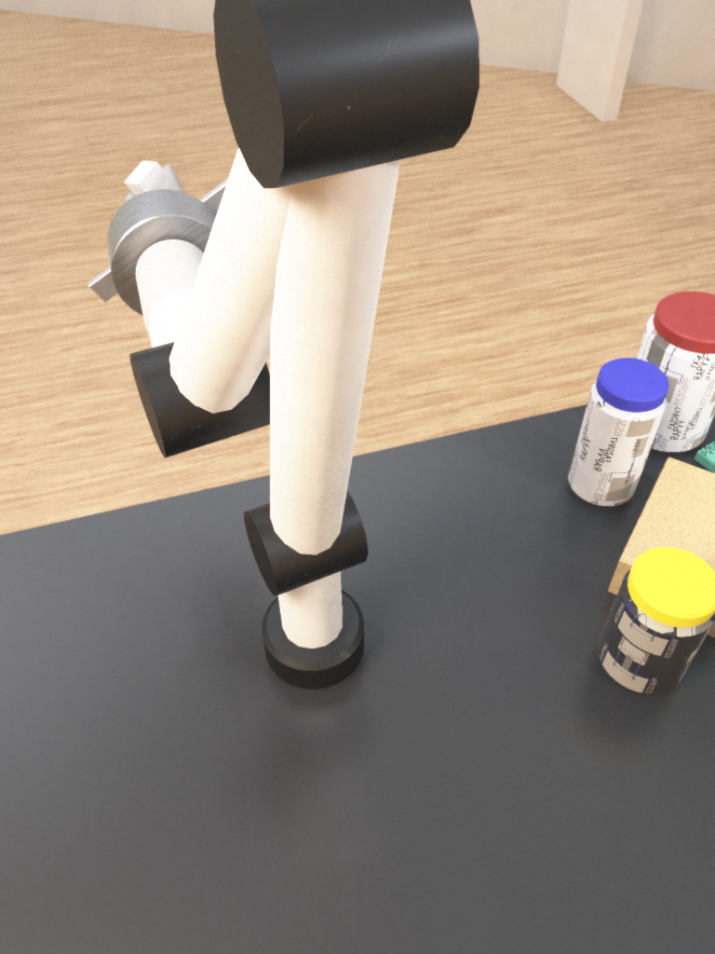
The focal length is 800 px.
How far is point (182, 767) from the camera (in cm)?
55.8
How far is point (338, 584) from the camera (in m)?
0.550
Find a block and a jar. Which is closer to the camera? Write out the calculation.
Block: pixel (146, 178), depth ≈ 61.1 cm
Jar: pixel (684, 365), depth ≈ 68.8 cm
Compare the depths: 61.1 < 68.8
Closer: block
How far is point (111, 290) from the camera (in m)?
0.570
